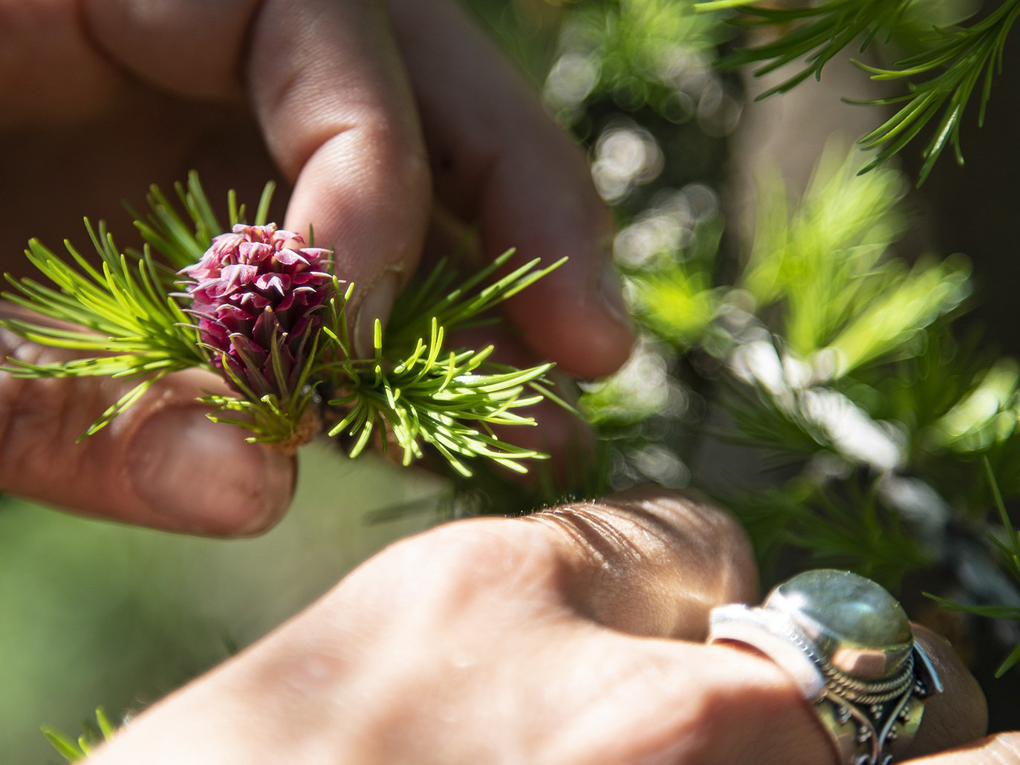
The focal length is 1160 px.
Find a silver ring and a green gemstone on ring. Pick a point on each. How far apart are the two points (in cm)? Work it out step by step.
Silver ring: at (841, 660), depth ≈ 12.5 cm
Green gemstone on ring: at (844, 610), depth ≈ 12.6 cm
Gap across the image ≈ 0.5 cm
Depth gap = 12.6 − 12.5 = 0.1 cm
Distance = √(gap across the image² + depth gap²) = √(0.5² + 0.1²) = 0.5 cm
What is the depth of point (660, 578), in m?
0.13
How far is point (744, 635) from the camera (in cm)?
13.0
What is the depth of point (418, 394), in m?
0.13
